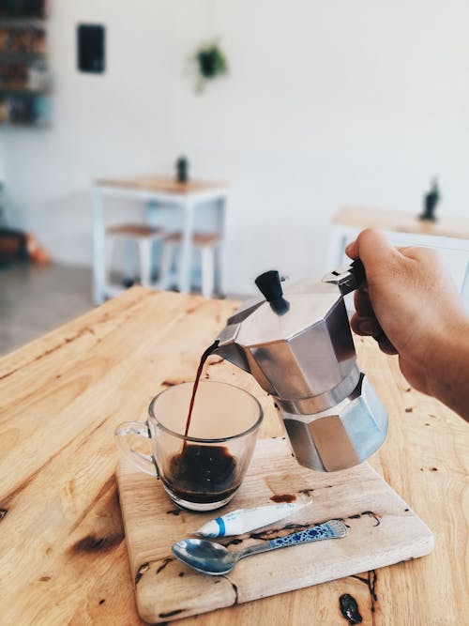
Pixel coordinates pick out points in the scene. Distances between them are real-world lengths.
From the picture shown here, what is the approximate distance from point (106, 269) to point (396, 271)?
397 cm

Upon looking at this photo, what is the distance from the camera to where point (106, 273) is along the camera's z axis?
168 inches

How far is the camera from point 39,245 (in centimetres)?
448

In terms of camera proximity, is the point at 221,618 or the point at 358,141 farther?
the point at 358,141

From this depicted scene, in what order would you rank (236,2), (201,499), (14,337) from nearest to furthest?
(201,499) → (14,337) → (236,2)

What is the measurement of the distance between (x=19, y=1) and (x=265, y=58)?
209 centimetres

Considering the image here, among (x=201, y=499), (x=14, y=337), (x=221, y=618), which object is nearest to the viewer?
(x=221, y=618)

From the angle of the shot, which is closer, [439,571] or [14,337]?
[439,571]

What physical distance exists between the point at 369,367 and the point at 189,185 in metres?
2.63

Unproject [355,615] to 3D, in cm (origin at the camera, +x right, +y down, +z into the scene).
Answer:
(11, 27, 45)

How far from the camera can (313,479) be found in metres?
0.61

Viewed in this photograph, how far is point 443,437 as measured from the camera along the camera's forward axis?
2.44 ft

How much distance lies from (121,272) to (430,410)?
3736mm

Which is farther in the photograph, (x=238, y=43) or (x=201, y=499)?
(x=238, y=43)

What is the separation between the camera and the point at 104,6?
12.2 feet

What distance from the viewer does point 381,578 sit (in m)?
0.49

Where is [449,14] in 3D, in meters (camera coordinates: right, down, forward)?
(1.35, -1.87, 3.07)

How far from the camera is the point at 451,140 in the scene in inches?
129

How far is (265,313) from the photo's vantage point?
491 millimetres

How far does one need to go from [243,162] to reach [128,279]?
1270mm

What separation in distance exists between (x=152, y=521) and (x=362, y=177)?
3.34 meters

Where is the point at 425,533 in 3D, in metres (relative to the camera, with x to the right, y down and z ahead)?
(0.20, 0.24, 0.52)

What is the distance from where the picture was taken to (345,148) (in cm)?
348
